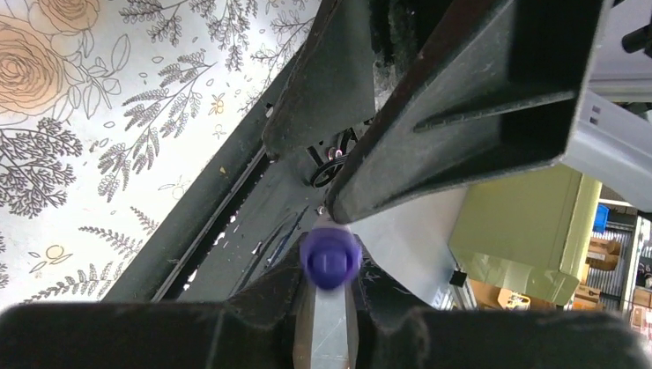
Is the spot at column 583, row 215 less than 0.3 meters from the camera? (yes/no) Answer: no
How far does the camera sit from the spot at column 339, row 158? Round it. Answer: roughly 0.35 meters
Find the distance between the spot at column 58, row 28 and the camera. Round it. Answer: roughly 0.19 meters
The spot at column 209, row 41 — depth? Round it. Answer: roughly 0.25 meters
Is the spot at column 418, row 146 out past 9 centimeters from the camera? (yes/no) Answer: yes
